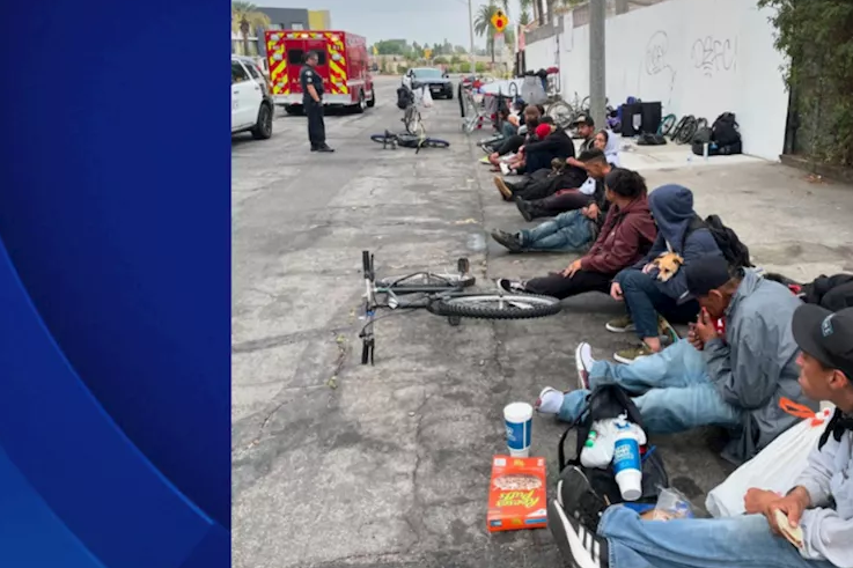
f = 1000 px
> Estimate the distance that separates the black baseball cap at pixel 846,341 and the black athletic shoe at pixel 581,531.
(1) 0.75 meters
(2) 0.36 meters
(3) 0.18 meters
1
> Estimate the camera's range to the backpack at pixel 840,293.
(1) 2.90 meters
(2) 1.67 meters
1
